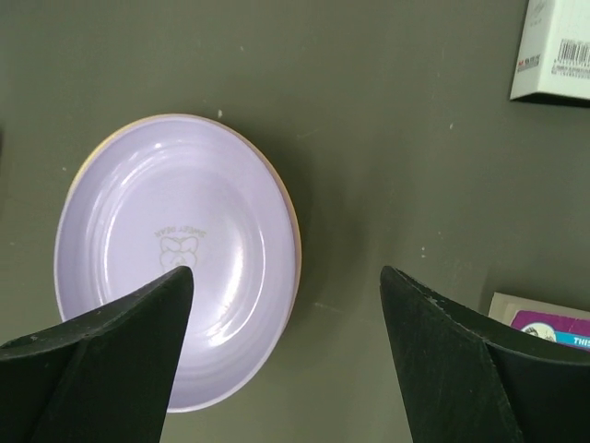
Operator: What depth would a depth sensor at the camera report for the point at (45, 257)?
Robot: Its depth is about 0.323 m.
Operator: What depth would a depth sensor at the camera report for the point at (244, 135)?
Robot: Its depth is about 0.272 m.
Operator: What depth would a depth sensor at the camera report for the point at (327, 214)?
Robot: Its depth is about 0.259 m.
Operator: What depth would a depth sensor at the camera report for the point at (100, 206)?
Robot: Its depth is about 0.281 m.
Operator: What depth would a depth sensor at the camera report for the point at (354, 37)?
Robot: Its depth is about 0.250 m.
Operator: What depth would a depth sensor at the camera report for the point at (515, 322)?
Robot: Its depth is about 0.200 m.
